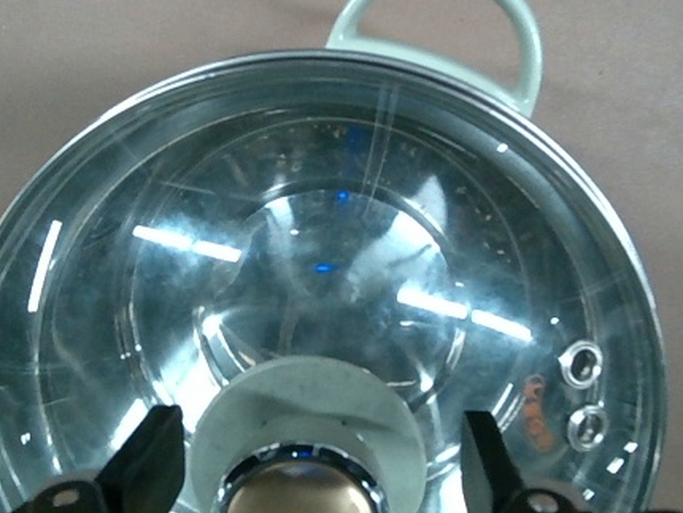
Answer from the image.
How far is point (637,115) from where the picture was taken, in cm? Leave out the unit. 31.5
Estimate how far from the lens point (671,105) is. (Unit: cm) Leave out the unit. 31.3
Between point (559,150) and point (64,235), how far is it, in cm? Leave out the unit. 16.7
Guess how far point (559,150) is from the lens. (Unit: cm) Leave out the unit. 18.9
